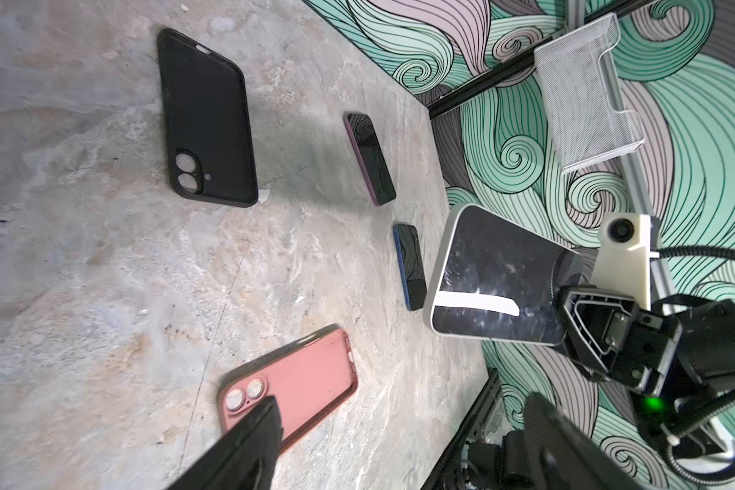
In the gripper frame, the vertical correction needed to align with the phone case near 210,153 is 3.8 cm up.
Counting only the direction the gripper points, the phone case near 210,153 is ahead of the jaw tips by 21.5 cm.
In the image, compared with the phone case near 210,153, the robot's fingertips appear lower.
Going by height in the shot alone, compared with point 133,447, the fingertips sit higher.
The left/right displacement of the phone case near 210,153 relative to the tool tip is 17.5 cm to the left.
